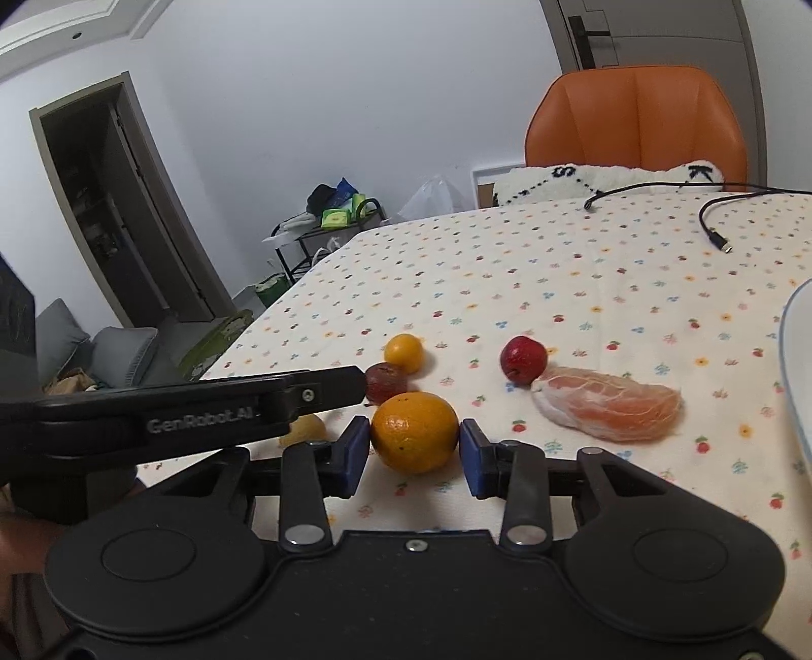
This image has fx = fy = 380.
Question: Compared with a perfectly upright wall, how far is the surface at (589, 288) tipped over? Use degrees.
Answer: 90 degrees.

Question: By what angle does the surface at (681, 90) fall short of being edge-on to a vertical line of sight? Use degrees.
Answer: 30 degrees.

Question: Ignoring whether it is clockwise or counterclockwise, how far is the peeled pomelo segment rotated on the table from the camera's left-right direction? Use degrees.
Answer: 38 degrees.

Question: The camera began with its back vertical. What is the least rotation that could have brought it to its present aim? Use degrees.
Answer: 31 degrees.

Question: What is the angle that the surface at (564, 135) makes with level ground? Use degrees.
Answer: 71 degrees.

